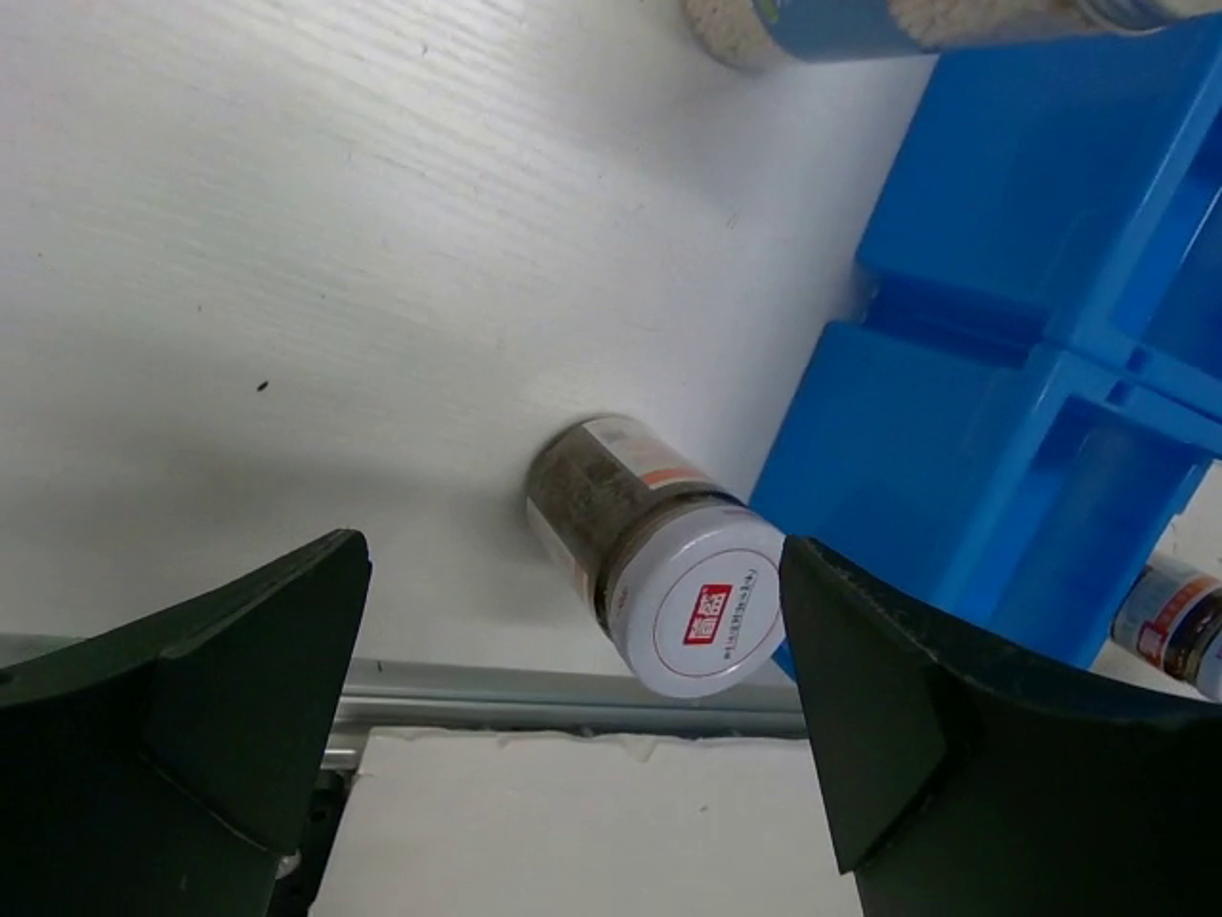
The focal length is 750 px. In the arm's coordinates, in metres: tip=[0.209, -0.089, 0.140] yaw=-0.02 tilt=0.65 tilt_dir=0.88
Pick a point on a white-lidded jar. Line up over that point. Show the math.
White-lidded jar: at (669, 558)
Where the gripper would land: (423, 384)
Error right in the image ≈ 0.044 m
Error up in the image ≈ -0.030 m
Image right, in the arm's axes = (cos(yaw), sin(yaw)) = (cos(-0.02), sin(-0.02)) = (1.000, -0.020)
Image up, in the arm's axes = (-sin(yaw), cos(yaw)) = (0.020, 1.000)
Move = error right * image right + error up * image up = 0.044 * (1.000, -0.020) + (-0.030) * (0.020, 1.000) = (0.043, -0.031) m
Goal = tip + move = (0.209, -0.089) + (0.043, -0.031) = (0.252, -0.120) m
Distance to move = sqrt(0.043^2 + (-0.031)^2) = 0.053 m
Already lined up (within 0.02 m)? 0.053 >= 0.02, so no
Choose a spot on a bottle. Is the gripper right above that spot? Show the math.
Bottle: at (1169, 619)
Where the gripper would land: (423, 384)
Error right in the image ≈ 0.391 m
Error up in the image ≈ -0.168 m
Image right, in the arm's axes = (cos(yaw), sin(yaw)) = (cos(-0.02), sin(-0.02)) = (1.000, -0.020)
Image up, in the arm's axes = (-sin(yaw), cos(yaw)) = (0.020, 1.000)
Move = error right * image right + error up * image up = 0.391 * (1.000, -0.020) + (-0.168) * (0.020, 1.000) = (0.388, -0.176) m
Goal = tip + move = (0.209, -0.089) + (0.388, -0.176) = (0.597, -0.265) m
Distance to move = sqrt(0.388^2 + (-0.176)^2) = 0.426 m
Lined up (within 0.02 m)? 0.426 >= 0.02, so no
